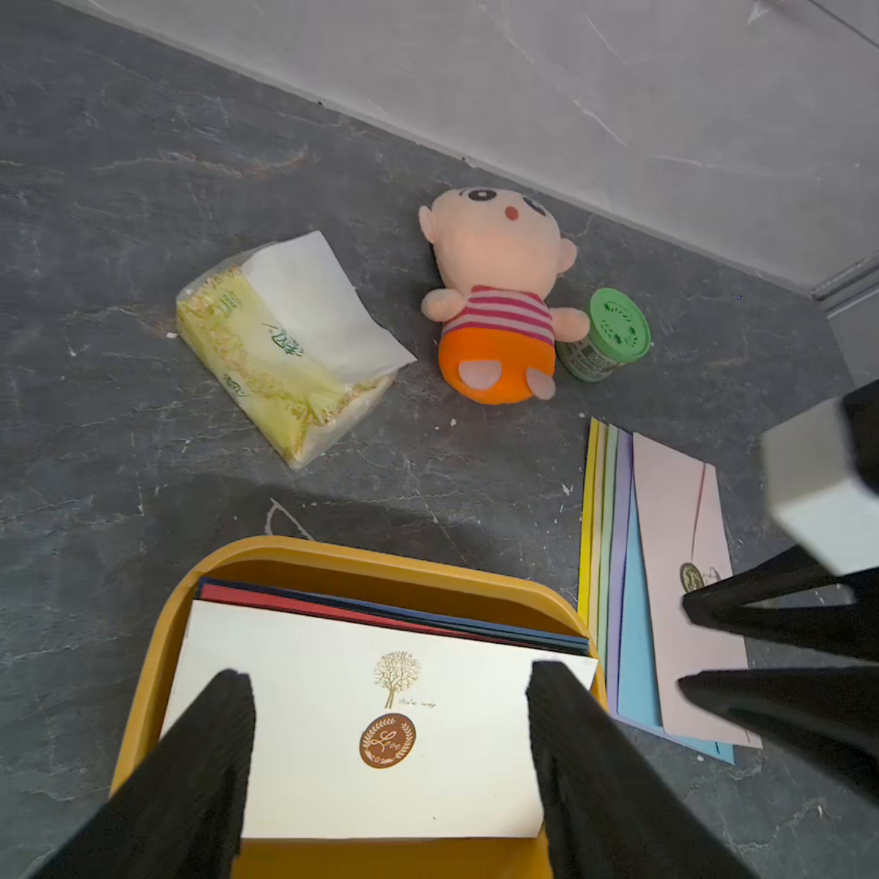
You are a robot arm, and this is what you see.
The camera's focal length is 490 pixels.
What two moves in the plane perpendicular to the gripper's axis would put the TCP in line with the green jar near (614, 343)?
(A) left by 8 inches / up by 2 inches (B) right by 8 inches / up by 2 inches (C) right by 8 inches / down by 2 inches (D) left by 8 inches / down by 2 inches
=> (C) right by 8 inches / down by 2 inches
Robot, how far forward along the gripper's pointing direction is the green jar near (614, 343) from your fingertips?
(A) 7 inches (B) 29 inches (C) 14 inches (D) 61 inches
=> (C) 14 inches
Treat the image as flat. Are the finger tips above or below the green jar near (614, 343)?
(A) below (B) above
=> (A) below
